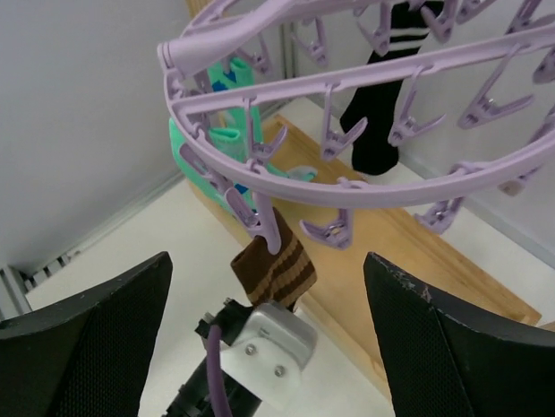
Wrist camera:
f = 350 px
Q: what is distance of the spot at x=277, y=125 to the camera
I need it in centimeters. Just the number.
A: 72.7
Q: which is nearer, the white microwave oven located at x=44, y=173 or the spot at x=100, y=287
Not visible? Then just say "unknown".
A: unknown
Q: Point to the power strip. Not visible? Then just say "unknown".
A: unknown
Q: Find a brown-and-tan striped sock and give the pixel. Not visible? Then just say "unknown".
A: x=279, y=266
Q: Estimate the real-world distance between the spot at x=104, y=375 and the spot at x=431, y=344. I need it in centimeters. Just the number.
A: 8.4
